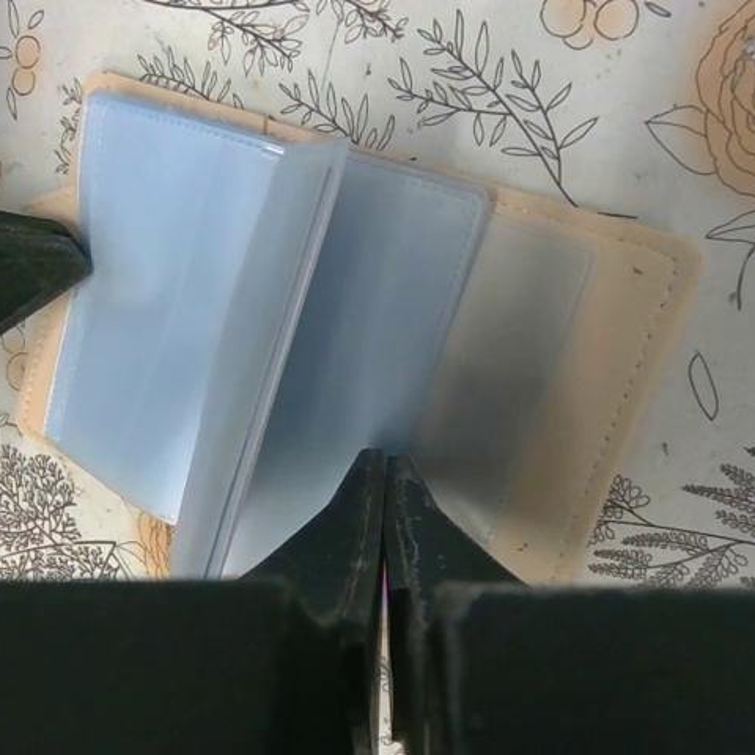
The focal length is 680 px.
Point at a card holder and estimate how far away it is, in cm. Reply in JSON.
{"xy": [205, 195], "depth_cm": 17.1}
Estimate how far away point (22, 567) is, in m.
0.211
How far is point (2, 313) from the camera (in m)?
0.173
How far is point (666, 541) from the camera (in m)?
0.136
